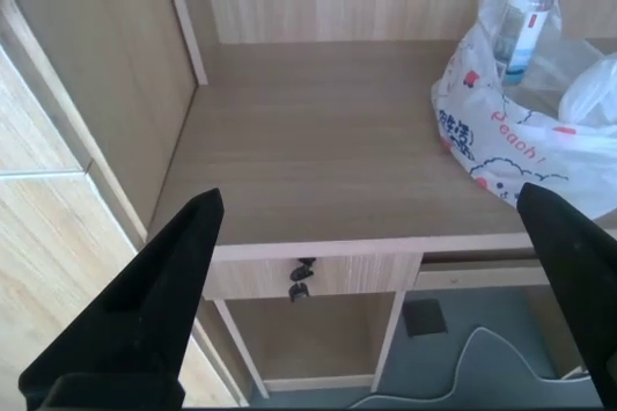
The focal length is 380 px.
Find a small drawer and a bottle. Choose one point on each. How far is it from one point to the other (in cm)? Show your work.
Small drawer: pixel (365, 273), depth ~ 51.0 cm
Bottle: pixel (509, 46), depth ~ 51.7 cm
Difference in the image plane ~ 37.3 cm
Depth difference = 51.7 - 51.0 = 0.7 cm
Straight-line distance = sqrt(difference in the image plane**2 + depth difference**2) = sqrt(37.3**2 + 0.7**2) = 37.3 cm
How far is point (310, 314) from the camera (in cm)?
101.7
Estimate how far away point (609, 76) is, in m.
0.371
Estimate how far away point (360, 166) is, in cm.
50.2
